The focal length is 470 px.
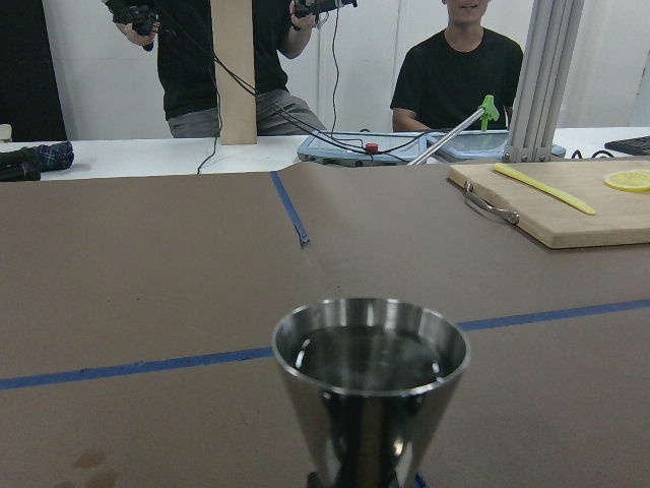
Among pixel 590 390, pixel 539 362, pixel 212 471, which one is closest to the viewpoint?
pixel 212 471

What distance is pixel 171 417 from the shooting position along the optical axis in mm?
256

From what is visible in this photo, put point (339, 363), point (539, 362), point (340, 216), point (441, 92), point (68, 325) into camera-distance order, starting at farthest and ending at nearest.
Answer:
point (441, 92), point (340, 216), point (68, 325), point (539, 362), point (339, 363)

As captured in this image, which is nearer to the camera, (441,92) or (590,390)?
(590,390)

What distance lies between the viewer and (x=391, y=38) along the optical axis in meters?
2.484

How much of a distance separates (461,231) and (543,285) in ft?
0.386

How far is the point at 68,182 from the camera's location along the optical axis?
610 mm

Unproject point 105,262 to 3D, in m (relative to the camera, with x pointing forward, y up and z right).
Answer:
(0.414, -0.014, -0.193)

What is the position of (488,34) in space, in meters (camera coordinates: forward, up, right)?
(1.765, 0.795, 0.607)

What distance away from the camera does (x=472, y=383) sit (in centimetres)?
28.6

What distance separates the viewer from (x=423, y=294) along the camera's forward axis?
0.379 m

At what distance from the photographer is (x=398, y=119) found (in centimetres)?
183.9

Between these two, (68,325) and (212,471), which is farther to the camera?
(68,325)

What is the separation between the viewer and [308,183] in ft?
2.051

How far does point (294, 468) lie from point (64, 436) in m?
0.120

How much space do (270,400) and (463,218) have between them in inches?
13.37

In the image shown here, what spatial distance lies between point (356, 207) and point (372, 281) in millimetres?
170

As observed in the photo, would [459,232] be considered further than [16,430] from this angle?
Yes

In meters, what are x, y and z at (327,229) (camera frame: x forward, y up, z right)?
(0.489, 0.018, 0.002)

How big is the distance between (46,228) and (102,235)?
0.064 metres

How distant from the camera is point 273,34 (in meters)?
1.516

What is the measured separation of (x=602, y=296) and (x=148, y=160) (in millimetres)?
977

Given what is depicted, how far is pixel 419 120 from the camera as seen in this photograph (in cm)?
184.8
